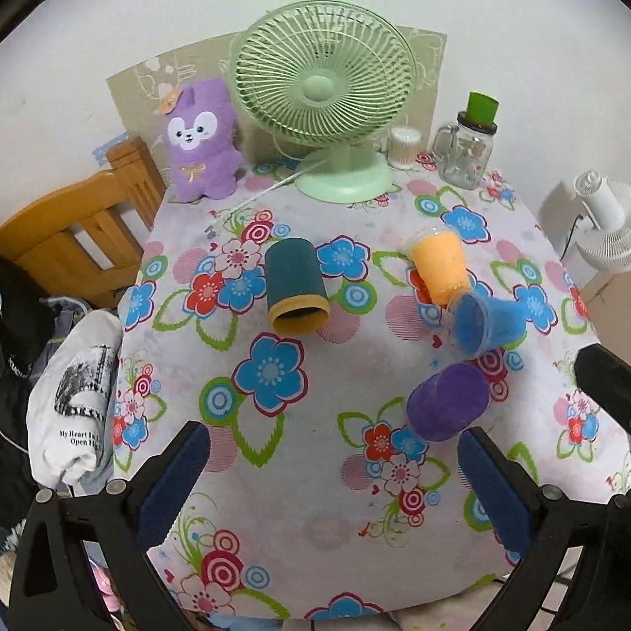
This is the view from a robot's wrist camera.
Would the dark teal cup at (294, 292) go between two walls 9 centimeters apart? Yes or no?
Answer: Yes.
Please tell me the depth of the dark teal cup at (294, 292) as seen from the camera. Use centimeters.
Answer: Around 31 centimeters.
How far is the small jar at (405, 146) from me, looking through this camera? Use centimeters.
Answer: Looks like 45 centimeters.
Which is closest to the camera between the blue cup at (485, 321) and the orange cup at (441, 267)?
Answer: The blue cup is nearer the lens.
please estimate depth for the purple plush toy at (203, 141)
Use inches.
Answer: Depth: 15 inches.
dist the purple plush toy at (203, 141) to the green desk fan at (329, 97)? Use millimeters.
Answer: Roughly 242 millimeters in a straight line.
